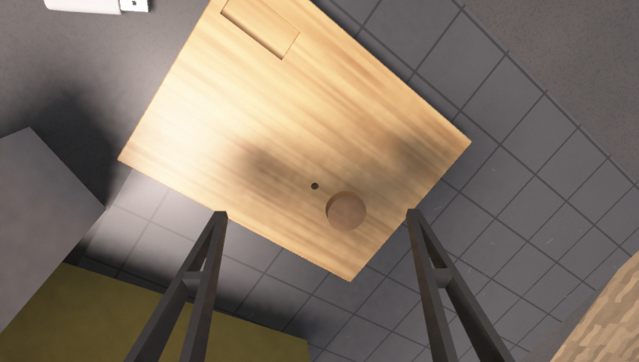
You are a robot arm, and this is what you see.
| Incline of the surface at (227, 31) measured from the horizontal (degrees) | 0 |
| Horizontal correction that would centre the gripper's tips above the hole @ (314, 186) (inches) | 0.7 |
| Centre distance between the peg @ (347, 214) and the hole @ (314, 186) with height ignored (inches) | 1.0 |
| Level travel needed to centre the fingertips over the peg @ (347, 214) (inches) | 1.6 |
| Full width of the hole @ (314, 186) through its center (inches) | 0.2 |
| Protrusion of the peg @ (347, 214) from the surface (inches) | 0.3 |
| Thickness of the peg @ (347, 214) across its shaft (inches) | 0.9 |
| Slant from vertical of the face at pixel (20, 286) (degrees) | 0 |
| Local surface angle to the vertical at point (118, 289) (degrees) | 0 |
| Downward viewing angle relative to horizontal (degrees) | 65 |
